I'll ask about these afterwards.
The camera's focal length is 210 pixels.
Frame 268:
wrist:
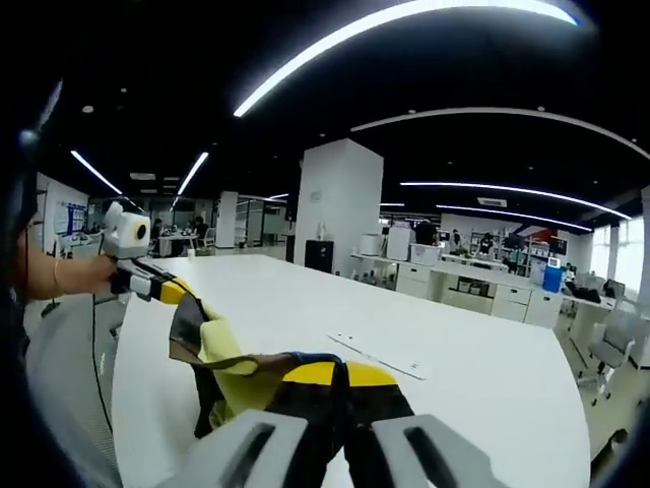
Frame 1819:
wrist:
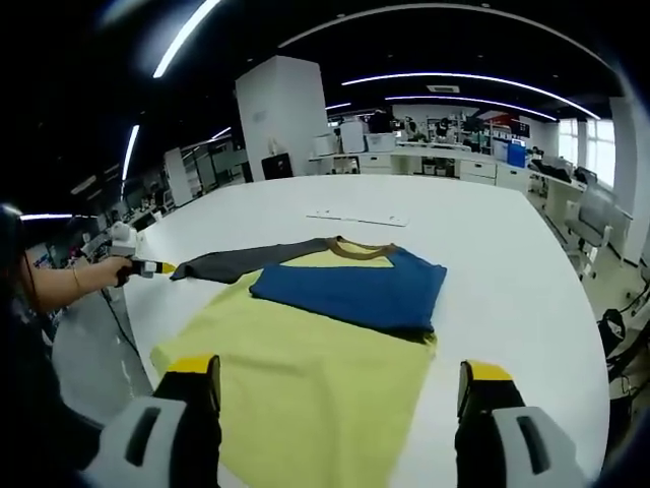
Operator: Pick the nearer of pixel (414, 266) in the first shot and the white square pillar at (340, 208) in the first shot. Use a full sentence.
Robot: Pixel (414, 266) in the first shot and the white square pillar at (340, 208) in the first shot differ in depth, and the closer of them is pixel (414, 266) in the first shot.
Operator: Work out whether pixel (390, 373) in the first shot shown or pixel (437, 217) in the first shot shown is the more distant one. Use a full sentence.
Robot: Checking pixel (390, 373) in the first shot shown against pixel (437, 217) in the first shot shown, the farther from the camera turns out to be pixel (437, 217) in the first shot shown.
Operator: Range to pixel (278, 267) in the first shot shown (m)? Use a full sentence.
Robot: Along the camera's viewing axis, pixel (278, 267) in the first shot shown is 1.42m out.
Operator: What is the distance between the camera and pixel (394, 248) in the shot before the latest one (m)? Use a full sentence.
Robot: The camera's distance to pixel (394, 248) in the shot before the latest one comes out to 2.50m.
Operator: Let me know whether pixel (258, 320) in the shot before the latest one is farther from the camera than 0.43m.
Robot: Yes
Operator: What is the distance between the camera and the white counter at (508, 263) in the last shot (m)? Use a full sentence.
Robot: The picture puts the white counter at (508, 263) in the last shot at a depth of 0.31m.
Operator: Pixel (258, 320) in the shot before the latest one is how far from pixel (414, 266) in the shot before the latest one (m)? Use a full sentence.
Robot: The direct distance between pixel (414, 266) in the shot before the latest one and pixel (258, 320) in the shot before the latest one works out to 1.99m.
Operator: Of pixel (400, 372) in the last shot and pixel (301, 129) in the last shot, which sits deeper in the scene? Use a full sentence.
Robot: Depth comparison of pixel (400, 372) in the last shot and pixel (301, 129) in the last shot: the farther is pixel (301, 129) in the last shot.
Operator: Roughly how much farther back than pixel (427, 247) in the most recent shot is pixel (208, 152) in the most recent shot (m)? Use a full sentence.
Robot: Along the viewing axis, pixel (208, 152) in the most recent shot lies beyond pixel (427, 247) in the most recent shot by 4.48m.
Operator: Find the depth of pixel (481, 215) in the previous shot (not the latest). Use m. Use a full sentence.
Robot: The picture puts pixel (481, 215) in the previous shot (not the latest) at a depth of 4.81m.
